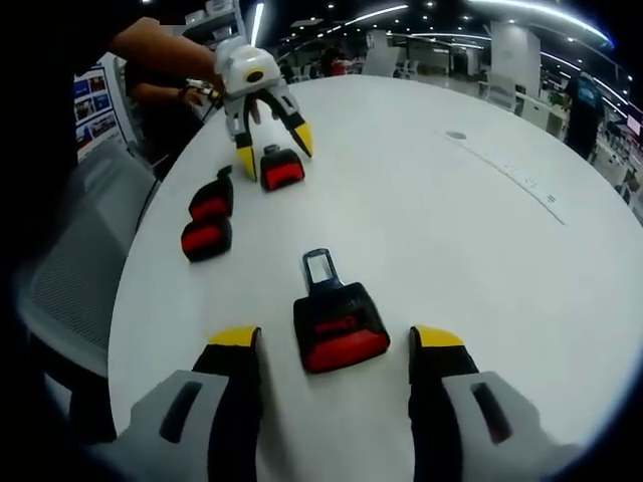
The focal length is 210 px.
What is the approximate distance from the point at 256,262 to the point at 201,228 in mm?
67

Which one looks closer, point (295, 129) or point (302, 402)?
point (302, 402)

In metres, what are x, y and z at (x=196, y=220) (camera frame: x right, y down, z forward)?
(-0.140, -0.018, 0.195)

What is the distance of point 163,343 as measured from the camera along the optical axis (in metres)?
0.134

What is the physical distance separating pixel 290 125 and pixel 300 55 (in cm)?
429.0

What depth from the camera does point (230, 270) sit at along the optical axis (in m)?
0.183

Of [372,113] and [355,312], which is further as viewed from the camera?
[372,113]

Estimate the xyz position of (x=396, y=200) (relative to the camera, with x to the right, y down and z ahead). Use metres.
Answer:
(0.071, -0.038, 0.211)

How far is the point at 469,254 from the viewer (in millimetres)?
151

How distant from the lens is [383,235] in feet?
0.597

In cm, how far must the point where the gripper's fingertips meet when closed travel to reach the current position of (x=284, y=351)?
3.7

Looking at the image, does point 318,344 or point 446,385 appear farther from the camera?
point 318,344

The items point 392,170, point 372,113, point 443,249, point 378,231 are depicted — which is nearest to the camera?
point 443,249

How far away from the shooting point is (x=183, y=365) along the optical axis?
0.121 metres

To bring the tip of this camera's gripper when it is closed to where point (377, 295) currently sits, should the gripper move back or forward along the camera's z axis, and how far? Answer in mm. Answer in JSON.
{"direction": "forward", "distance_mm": 20}

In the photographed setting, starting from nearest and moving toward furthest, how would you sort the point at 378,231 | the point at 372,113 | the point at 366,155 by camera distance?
the point at 378,231, the point at 366,155, the point at 372,113

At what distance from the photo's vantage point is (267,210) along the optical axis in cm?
23.4

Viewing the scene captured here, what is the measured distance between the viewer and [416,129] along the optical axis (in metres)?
0.344

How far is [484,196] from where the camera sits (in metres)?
0.195

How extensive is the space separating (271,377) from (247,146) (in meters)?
0.271

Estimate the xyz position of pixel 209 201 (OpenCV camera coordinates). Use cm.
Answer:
(-13.5, -4.1, 21.2)

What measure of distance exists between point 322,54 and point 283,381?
456.1cm

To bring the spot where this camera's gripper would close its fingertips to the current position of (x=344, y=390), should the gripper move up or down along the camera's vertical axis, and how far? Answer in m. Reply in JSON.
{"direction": "down", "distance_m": 0.032}

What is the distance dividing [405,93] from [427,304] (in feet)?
2.551

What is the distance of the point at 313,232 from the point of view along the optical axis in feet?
0.652

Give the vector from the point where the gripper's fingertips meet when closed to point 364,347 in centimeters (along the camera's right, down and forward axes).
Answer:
(1.5, -0.4, -2.7)

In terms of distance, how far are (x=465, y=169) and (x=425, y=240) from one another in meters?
0.155
